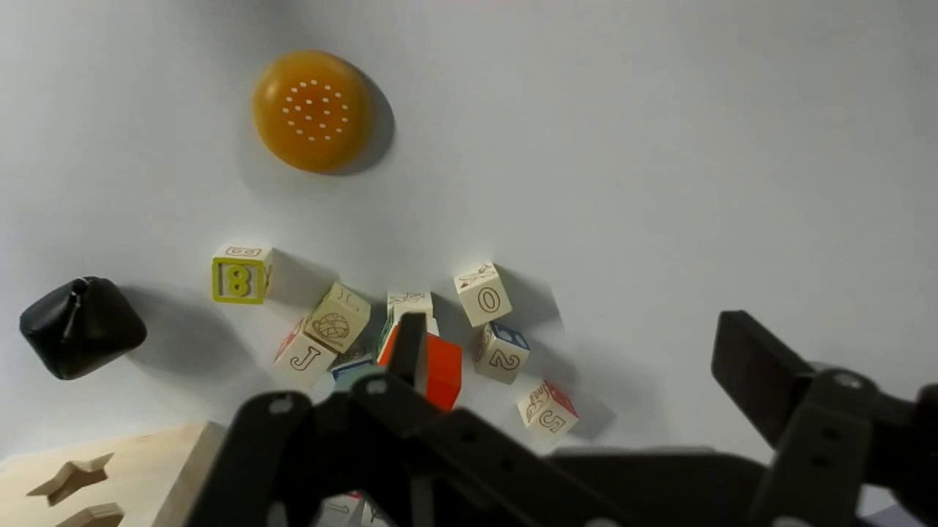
(1) What is the distance between the lettered block located at 484,297 and the small letter block located at 548,414, measured point to point?
Solution: It comes to 10.9 cm.
(2) Tell me the width of the lettered block located at 484,297 in the real world.
Solution: 3.1 cm or so.
(3) How far does the camera sit from the lettered block located at 484,297?
Solution: Estimated at 37.0 cm.
(4) How far is the small letter block located at 548,414 from where the picture was taken?
Solution: Depth: 40.6 cm.
